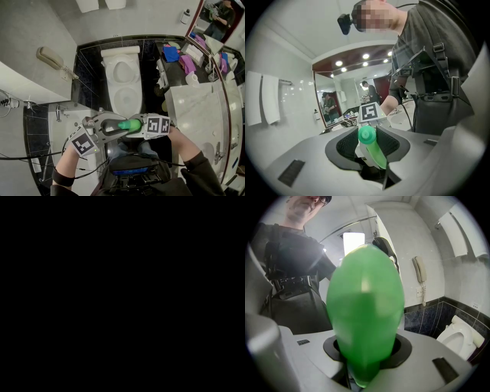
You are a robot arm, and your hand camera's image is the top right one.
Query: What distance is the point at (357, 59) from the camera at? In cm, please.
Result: 96.6 cm
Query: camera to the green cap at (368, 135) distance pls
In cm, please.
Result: 8.1 cm
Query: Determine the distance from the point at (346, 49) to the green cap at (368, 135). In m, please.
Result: 1.116 m
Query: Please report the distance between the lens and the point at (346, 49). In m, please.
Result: 0.756 m
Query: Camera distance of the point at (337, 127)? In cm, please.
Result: 88.8 cm
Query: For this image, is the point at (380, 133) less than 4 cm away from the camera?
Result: No
